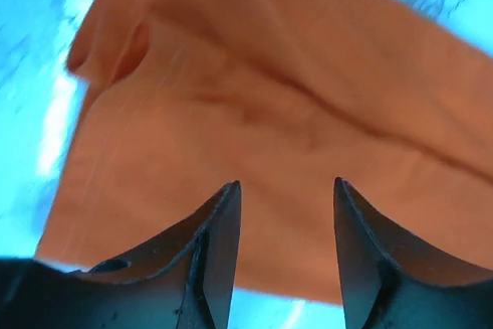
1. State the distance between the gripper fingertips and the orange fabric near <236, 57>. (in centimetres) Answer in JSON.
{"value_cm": 7}
